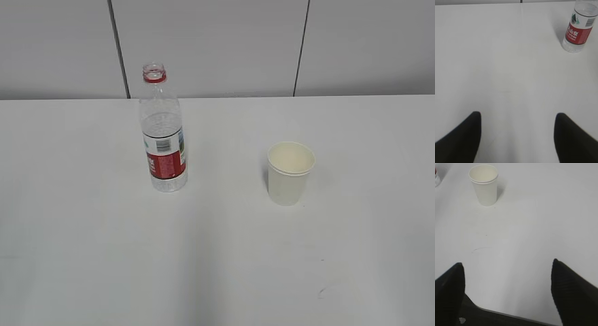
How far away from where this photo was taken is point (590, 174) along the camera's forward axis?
1.827ft

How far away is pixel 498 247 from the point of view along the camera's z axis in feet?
1.296

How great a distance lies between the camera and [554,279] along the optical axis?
0.117 m

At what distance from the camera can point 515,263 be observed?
0.374 m

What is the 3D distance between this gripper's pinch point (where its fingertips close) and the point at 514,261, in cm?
25.4

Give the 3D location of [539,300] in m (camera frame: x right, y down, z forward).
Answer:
(0.044, 0.109, 0.332)

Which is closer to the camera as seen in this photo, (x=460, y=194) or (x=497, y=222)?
(x=497, y=222)

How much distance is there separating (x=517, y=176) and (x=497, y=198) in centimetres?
12.1

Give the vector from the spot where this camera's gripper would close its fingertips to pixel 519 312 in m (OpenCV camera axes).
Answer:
(0.011, 0.107, 0.197)

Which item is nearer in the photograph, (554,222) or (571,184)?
(554,222)

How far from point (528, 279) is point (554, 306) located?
70mm

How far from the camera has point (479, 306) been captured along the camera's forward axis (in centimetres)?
32.2

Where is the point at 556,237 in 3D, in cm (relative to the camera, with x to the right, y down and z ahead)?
(9.8, -1.7, 41.5)

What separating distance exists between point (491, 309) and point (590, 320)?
0.274 m

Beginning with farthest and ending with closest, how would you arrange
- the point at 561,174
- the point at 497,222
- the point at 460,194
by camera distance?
the point at 561,174 > the point at 460,194 > the point at 497,222

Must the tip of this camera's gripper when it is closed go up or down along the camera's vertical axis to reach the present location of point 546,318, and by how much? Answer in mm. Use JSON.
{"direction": "down", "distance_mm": 115}

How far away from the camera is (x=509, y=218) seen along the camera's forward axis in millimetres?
444

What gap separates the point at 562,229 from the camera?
428 mm

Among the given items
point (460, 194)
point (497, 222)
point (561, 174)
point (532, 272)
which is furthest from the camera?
point (561, 174)

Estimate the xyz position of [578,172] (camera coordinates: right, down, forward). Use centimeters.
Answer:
(20.7, -24.2, 56.3)

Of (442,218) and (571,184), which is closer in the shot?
(442,218)

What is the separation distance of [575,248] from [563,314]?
31.5 cm

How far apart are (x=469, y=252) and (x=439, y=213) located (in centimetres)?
15.8

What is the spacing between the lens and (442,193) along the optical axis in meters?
0.491

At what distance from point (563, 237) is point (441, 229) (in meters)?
0.308

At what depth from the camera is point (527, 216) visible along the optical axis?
1.473 ft

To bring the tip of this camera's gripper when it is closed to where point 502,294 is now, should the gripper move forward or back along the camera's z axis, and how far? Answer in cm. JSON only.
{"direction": "forward", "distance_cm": 21.4}
